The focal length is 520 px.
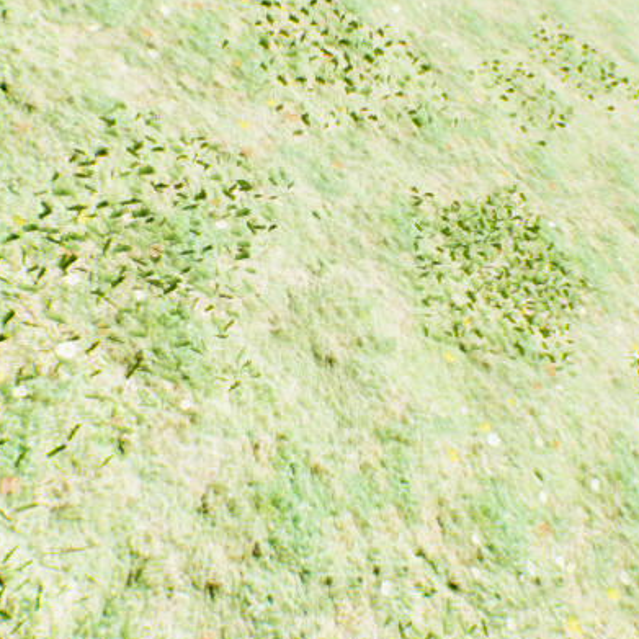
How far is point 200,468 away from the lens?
3.21 metres

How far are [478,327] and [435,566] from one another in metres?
1.86

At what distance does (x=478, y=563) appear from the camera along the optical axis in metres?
3.67

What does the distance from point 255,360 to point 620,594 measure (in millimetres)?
3066

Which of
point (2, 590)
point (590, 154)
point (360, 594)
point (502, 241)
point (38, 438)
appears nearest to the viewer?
point (2, 590)

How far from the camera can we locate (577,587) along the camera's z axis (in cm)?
389

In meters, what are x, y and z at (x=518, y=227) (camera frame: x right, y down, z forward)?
(1.99, -0.93, 5.13)

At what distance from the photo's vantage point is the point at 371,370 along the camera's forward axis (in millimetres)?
3912

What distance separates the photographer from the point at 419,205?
4.76m

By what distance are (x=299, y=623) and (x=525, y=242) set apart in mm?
3829

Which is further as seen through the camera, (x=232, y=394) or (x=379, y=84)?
(x=379, y=84)

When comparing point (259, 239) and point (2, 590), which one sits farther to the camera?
point (259, 239)

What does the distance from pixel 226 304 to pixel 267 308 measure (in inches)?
11.7

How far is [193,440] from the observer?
325 cm

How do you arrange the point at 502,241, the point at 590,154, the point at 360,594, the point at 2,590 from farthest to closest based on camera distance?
1. the point at 590,154
2. the point at 502,241
3. the point at 360,594
4. the point at 2,590

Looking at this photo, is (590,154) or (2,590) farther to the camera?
(590,154)

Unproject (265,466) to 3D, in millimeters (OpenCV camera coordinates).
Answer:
(-328, 872, 3361)

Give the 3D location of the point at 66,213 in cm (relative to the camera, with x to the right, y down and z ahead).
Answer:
(-170, -73, 345)

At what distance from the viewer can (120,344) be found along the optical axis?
328cm

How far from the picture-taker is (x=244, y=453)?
3.34m

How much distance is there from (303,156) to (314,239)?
86cm

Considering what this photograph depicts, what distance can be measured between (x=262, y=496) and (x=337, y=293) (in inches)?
60.4

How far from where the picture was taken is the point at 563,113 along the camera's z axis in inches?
256
